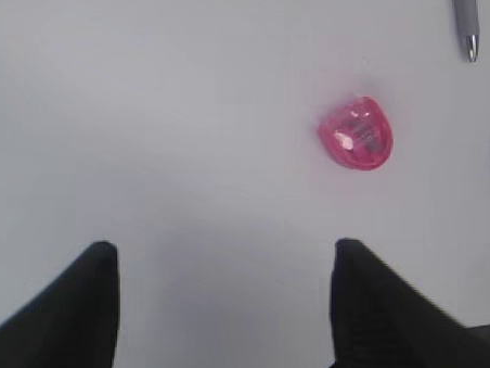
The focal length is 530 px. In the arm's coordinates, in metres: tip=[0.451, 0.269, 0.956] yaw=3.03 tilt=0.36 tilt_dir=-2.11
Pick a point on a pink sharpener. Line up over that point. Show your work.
Pink sharpener: pixel (358, 131)
Where the gripper would land: (169, 180)
Offset right in the picture ≈ 0.108 m
Offset up in the picture ≈ 0.029 m
Picture right, in the arm's axes = (cos(yaw), sin(yaw)) = (cos(3.03), sin(3.03)) = (-0.994, 0.111)
Picture up, in the arm's axes = (-sin(yaw), cos(yaw)) = (-0.111, -0.994)
Move = offset right · picture right + offset up · picture up = 0.108 · (-0.994, 0.111) + 0.029 · (-0.111, -0.994) = (-0.111, -0.017) m
New position = tip + move = (0.451, 0.269) + (-0.111, -0.017) = (0.340, 0.252) m
Distance to move = √((-0.111)² + (-0.017)²) = 0.112 m
Lined up already (within 0.02 m)? 0.112 ≥ 0.02, so no
